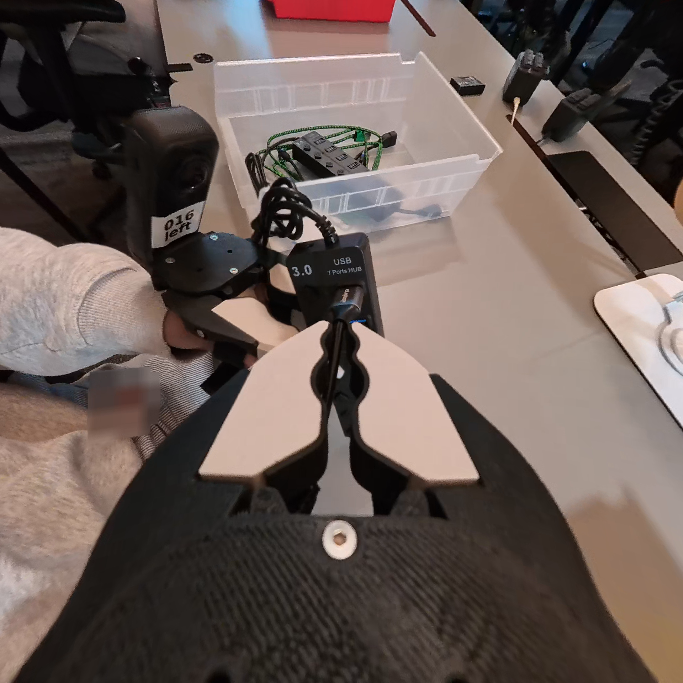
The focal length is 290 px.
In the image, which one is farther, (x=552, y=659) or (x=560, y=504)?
(x=560, y=504)

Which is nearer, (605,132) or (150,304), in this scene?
(150,304)

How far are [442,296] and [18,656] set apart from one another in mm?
445

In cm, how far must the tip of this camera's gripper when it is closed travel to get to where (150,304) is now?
18.2

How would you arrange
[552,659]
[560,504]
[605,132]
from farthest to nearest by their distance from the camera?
1. [605,132]
2. [560,504]
3. [552,659]

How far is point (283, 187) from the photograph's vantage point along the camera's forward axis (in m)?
0.168

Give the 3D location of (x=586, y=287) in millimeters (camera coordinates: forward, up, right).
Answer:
(395, 74, 338)

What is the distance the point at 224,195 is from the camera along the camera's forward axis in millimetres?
390

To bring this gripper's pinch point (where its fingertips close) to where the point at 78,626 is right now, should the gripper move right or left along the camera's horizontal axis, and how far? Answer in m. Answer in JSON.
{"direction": "left", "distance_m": 0.040}

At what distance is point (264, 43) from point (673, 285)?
82.6cm

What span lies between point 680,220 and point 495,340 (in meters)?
0.198

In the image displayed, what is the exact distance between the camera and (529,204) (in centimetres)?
45.1

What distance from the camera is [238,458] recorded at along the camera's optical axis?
6.8 centimetres

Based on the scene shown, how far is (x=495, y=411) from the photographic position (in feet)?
1.020

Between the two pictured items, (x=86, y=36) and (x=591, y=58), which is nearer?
(x=86, y=36)

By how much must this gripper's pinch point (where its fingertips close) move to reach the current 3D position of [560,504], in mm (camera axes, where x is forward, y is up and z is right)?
(134, -166, 214)

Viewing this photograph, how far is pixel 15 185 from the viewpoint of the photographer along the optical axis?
4.058 ft

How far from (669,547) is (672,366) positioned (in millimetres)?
205

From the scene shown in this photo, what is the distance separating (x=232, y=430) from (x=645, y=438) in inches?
17.49

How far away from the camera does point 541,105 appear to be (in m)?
0.571

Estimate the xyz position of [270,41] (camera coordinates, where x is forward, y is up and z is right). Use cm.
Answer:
(58.0, 60.8, -14.4)

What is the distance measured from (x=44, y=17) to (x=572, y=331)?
1.090 m

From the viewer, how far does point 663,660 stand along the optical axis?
0.239m

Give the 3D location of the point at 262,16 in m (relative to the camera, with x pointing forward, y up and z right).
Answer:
(0.616, 0.699, -0.169)

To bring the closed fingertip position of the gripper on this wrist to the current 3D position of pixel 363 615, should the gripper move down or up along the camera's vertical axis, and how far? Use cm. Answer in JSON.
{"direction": "down", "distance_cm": 4.7}

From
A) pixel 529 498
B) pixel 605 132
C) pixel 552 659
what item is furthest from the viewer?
pixel 605 132

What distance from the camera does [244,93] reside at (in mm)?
360
